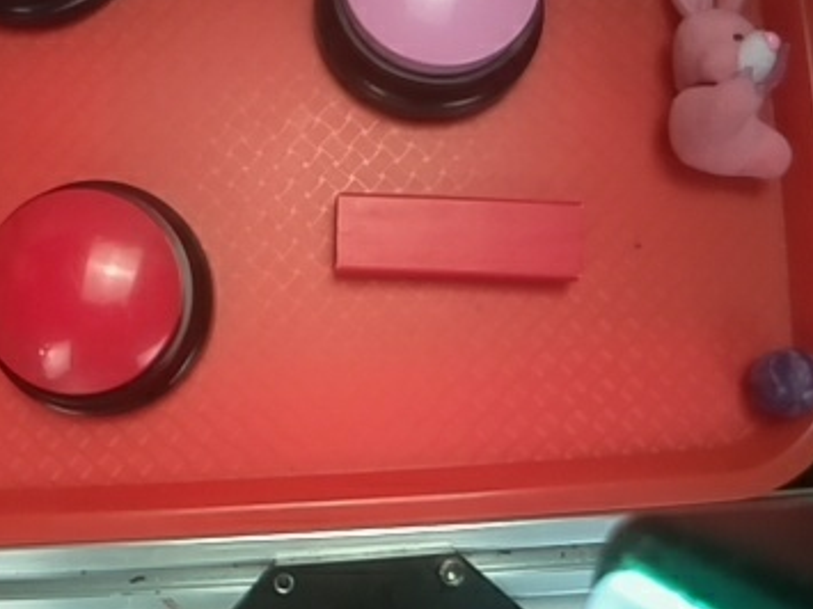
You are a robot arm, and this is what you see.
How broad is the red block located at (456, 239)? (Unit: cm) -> 3.1 cm
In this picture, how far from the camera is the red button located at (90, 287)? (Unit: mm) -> 251 mm
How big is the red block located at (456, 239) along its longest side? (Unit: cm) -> 9.2 cm
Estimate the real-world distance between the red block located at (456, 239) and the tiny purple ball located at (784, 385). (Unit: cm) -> 13.5 cm
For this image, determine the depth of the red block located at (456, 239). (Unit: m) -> 0.278 m
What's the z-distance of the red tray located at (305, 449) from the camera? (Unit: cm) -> 28.6 cm
